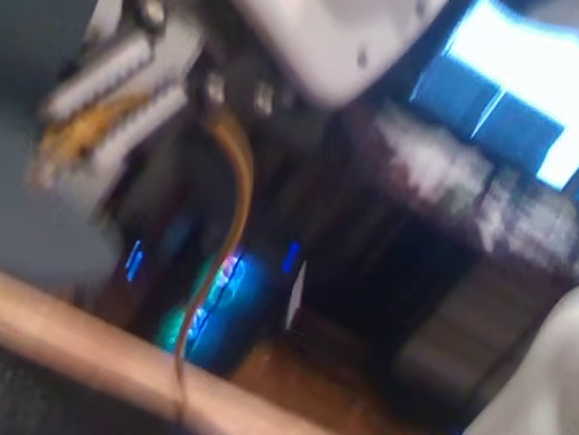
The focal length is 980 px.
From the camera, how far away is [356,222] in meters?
2.291

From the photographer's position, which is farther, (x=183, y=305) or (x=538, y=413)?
(x=183, y=305)

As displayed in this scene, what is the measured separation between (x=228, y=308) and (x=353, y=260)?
2.802 ft

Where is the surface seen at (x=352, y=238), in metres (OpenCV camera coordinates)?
(0.160, 0.053, 2.499)

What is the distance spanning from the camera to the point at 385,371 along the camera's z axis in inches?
105.08

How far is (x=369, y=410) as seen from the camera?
2.580 meters

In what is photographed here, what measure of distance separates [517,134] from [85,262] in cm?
119.6

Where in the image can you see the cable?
(244,180)

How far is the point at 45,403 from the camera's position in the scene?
564mm

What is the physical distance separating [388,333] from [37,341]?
76.99 inches

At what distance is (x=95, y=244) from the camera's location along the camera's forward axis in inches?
58.67

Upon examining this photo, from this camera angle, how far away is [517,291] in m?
2.571

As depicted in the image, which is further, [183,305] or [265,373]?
[265,373]

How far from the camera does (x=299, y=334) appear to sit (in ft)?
8.692

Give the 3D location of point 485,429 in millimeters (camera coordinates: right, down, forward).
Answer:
(129, 140, 655)

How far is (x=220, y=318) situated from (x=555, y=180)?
0.967 meters

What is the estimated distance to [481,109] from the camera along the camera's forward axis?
2.224 m
